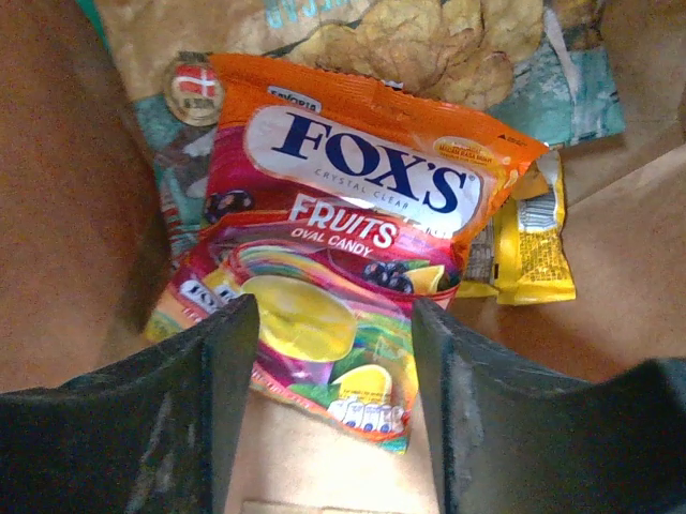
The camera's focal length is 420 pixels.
| the teal-gold chip bag at pixel [429, 43] depth value | 7.2 inches |
| z offset the yellow packet at pixel [531, 241] from the spot at [453, 462] | 5.6 inches |
| the spot at [535, 386] distance from the spot at [465, 432] | 0.8 inches |
| camera depth of the spot at [369, 21] | 7.0 inches |
